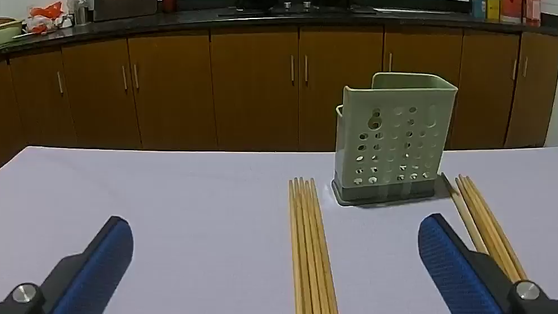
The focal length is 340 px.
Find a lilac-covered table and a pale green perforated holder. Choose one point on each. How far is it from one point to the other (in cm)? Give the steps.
Lilac-covered table: pixel (167, 207), depth ≈ 40.7 cm
Pale green perforated holder: pixel (394, 140), depth ≈ 37.9 cm
Offset across the image ≈ 28.5 cm
Depth offset = 40.7 - 37.9 = 2.8 cm
Distance = √(offset across the image² + depth offset²) = √(28.5² + 2.8²) = 28.6 cm
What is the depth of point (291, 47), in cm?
149.6
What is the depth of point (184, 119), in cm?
159.6
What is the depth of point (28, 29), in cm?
175.6
